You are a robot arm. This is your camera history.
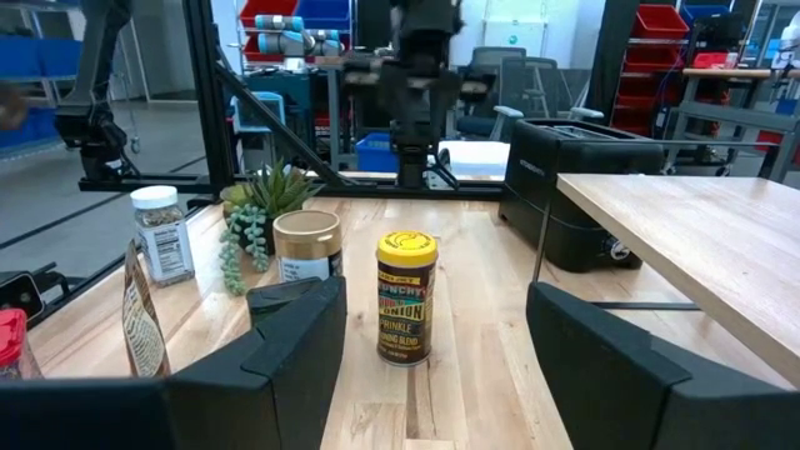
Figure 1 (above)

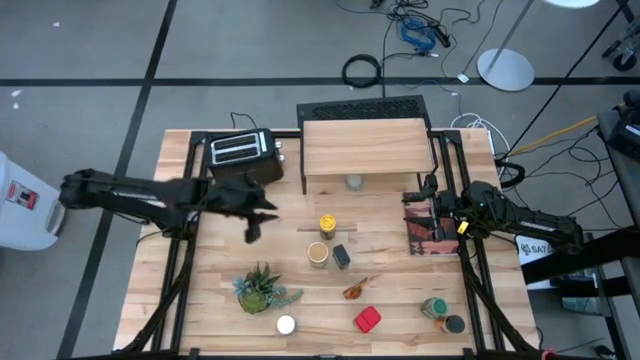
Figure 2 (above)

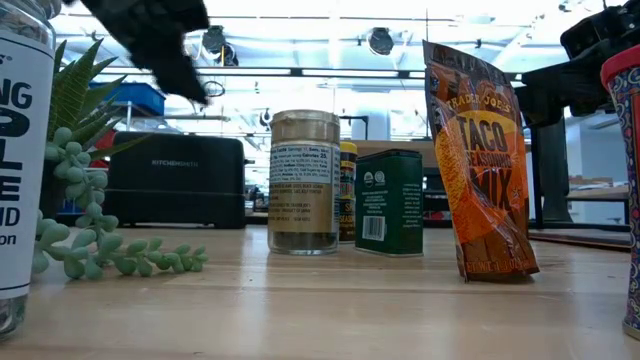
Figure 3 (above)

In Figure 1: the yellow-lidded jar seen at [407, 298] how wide approx. 44 millimetres
